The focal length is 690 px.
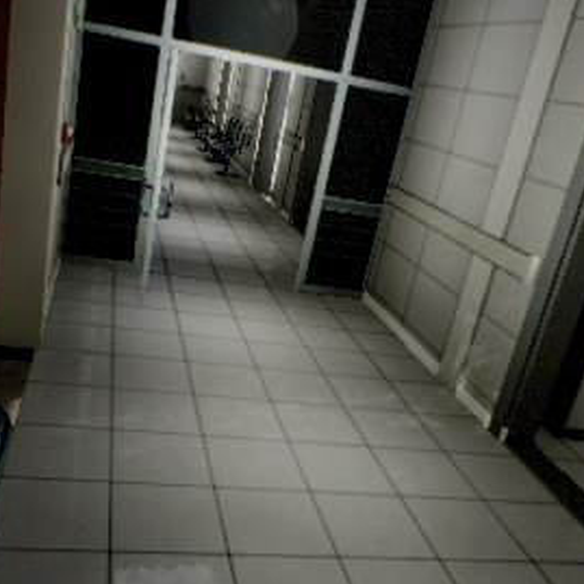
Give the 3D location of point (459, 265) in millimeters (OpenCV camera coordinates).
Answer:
(1264, -180, 5375)

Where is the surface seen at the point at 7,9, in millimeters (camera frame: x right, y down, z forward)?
(-1568, -1536, 3841)

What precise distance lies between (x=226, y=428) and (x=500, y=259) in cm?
220

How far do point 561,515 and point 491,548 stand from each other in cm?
66

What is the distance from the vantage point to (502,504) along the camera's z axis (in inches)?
149

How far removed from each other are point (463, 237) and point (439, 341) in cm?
84

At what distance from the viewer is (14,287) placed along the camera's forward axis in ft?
14.1

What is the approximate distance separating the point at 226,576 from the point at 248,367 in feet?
7.12

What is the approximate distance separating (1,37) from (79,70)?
6.53ft

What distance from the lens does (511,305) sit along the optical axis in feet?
15.3

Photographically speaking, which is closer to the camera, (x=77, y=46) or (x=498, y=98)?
(x=498, y=98)

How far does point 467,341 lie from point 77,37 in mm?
3848

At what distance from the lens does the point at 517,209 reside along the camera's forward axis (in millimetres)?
4750

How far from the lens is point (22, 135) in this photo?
4.03m

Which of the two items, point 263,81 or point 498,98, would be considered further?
point 263,81

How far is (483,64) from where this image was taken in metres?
5.44

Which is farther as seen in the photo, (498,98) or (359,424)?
(498,98)

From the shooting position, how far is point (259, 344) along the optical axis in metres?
5.34

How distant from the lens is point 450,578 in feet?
10.1

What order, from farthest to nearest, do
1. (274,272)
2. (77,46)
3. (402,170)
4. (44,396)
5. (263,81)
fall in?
(263,81) > (274,272) > (402,170) > (77,46) > (44,396)

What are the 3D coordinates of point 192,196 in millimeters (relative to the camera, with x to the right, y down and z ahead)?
(-1548, -1426, 10665)

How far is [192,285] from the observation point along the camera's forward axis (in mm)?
6413

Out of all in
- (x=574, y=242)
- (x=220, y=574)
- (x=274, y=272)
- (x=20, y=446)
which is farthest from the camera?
(x=274, y=272)
